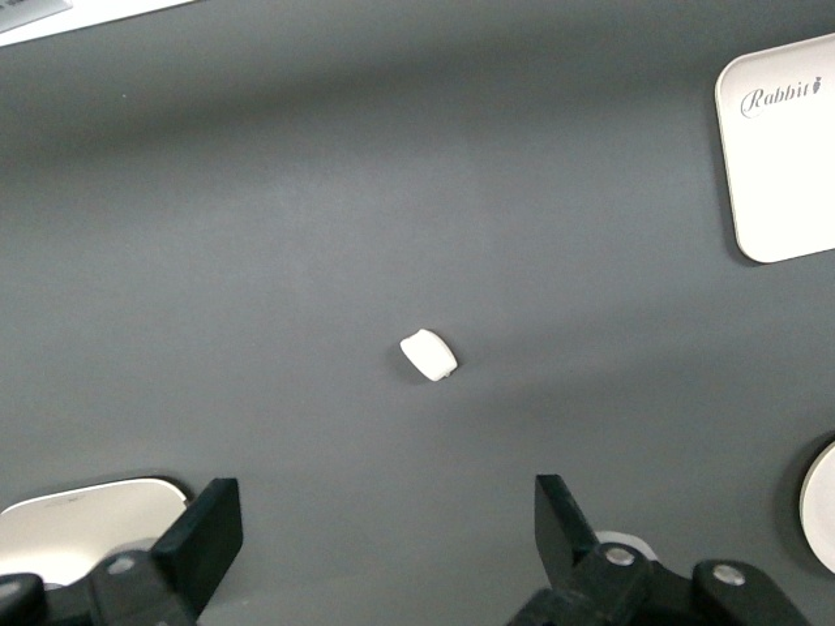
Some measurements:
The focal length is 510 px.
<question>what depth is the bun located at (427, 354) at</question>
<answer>55.0 cm</answer>
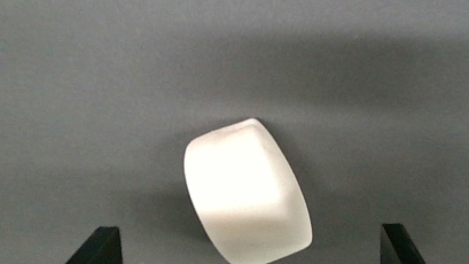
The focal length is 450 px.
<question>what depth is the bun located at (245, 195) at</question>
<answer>17.0 cm</answer>
